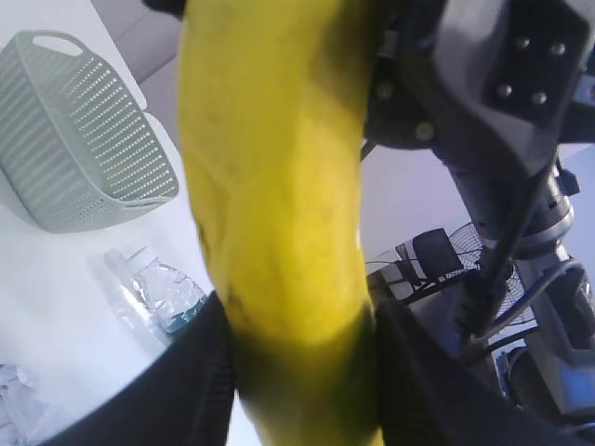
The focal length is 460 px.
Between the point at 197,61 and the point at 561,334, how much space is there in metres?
0.321

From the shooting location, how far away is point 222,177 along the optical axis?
0.087 metres

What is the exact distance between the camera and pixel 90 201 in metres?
0.442

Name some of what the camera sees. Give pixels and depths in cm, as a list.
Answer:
- banana (278, 185): 8.2 cm

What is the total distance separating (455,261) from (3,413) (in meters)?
3.191

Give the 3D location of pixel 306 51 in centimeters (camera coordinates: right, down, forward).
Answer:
(0.1, -2.6, 7.7)

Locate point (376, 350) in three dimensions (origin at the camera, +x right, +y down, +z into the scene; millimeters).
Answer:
(18, 33, 105)

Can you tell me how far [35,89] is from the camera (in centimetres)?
43.1

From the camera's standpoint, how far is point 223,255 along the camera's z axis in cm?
9.3

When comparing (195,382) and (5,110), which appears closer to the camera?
(195,382)

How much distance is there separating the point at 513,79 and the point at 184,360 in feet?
0.299

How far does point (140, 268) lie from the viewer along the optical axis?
0.536m

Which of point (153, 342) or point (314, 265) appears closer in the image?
point (314, 265)

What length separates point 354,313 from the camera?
96mm

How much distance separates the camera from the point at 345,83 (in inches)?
3.24

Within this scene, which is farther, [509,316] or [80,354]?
[80,354]

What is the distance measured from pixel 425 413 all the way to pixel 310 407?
32mm

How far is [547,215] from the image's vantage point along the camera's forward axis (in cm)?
27.3
